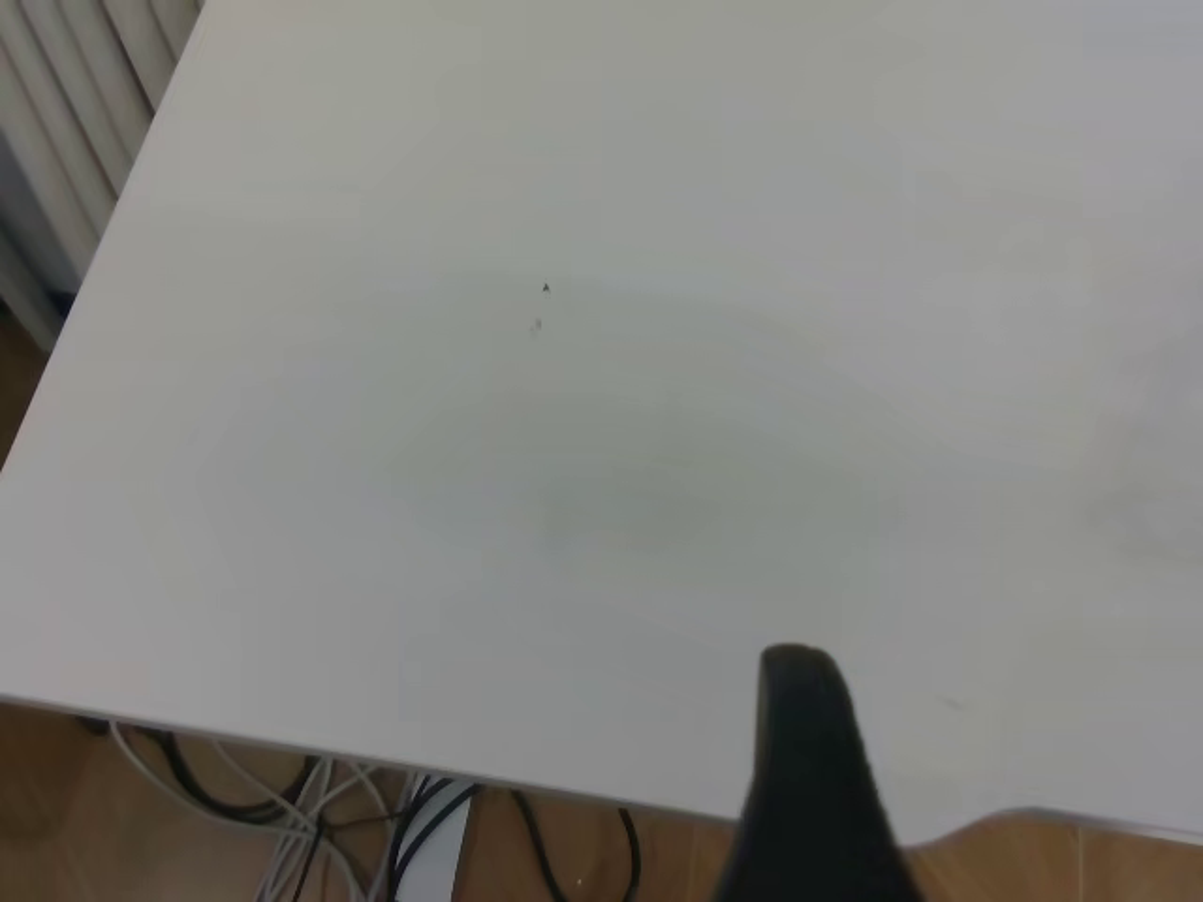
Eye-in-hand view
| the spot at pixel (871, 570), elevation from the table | 0 mm |
